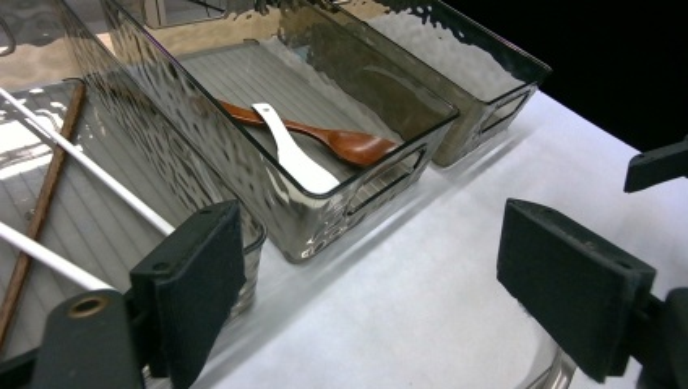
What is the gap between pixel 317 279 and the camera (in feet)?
0.77

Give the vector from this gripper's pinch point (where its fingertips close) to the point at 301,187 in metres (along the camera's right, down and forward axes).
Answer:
(-0.032, -0.012, 0.069)

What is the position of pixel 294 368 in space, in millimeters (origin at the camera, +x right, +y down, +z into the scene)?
(-28, 98, 197)

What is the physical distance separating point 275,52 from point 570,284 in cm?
39.1

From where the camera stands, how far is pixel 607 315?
0.07 metres

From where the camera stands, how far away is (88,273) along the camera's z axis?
0.660ft

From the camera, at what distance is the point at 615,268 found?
0.216 ft

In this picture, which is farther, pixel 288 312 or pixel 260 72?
pixel 260 72

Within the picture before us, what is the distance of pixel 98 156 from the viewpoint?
253 millimetres

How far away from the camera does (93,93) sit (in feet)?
0.95

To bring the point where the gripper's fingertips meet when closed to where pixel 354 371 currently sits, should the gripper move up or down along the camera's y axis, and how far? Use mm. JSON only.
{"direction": "down", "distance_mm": 95}

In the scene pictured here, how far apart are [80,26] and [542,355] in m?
0.38

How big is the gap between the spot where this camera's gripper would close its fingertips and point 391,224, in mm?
169

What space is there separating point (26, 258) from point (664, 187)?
1.947 ft

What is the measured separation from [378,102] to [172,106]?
171mm

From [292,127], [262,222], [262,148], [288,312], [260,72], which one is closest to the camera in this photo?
[262,222]

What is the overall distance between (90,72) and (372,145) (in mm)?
227

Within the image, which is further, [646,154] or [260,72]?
[260,72]

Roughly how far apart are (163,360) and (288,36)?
374 millimetres

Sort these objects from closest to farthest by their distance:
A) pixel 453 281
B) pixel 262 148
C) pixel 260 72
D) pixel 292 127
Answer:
pixel 262 148, pixel 453 281, pixel 292 127, pixel 260 72

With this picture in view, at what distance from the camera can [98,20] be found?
0.28m

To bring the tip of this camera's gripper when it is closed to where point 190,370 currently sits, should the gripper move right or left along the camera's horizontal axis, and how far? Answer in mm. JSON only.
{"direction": "left", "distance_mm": 40}

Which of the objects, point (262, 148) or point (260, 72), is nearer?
point (262, 148)

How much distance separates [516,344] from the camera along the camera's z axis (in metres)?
0.24

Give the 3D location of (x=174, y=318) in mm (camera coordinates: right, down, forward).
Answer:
(-31, 23, 64)

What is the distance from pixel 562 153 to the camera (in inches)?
15.97

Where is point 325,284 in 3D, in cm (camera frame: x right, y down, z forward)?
(-1.2, 5.9, 23.4)
